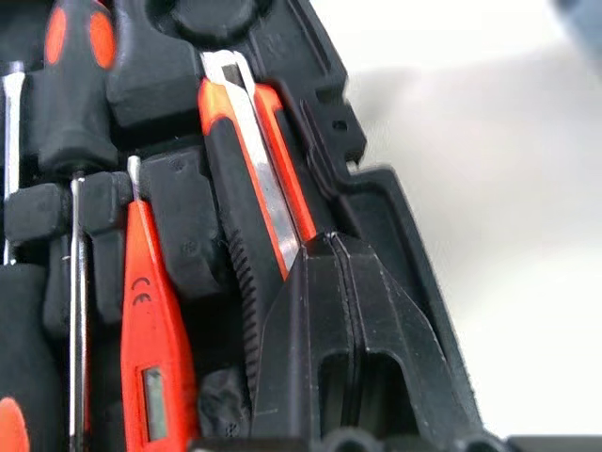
Prompt: Which is the more distant of pixel [129, 363] and pixel [491, 348]?
Response: pixel [491, 348]

Prompt: How far do you reckon pixel [91, 319] is from pixel [254, 171]?
Response: approx. 65 millimetres

Prompt: Is the distance from the camera to pixel [71, 35] smaller than the distance from the camera to pixel [91, 319]? Return a boolean.
Response: false

Prompt: What depth would a depth sensor at the camera report for pixel [441, 315]?
Response: approx. 95 millimetres

Prompt: How far back from the lens is pixel [254, 171]?
Response: approx. 116 millimetres

